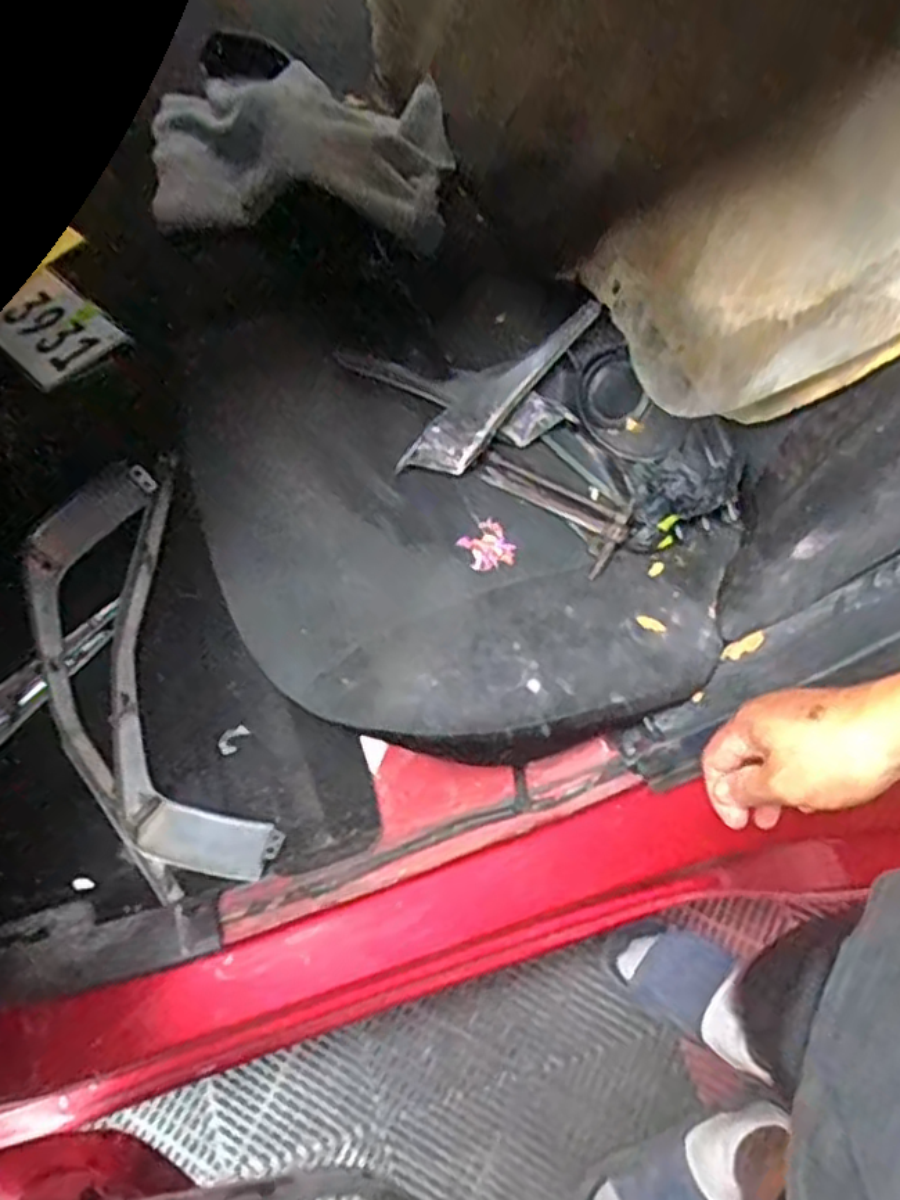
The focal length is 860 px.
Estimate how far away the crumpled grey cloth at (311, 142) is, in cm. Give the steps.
Edge pixels: (152, 136), (454, 165)
Actual span ≈ 29.8 cm
Span in the image = √((454 − 152)² + (165 − 136)²) = 303 px
Depth = focal length × actual span ÷ span in the image = 860 × 29.8 ÷ 303 = 84.6 cm
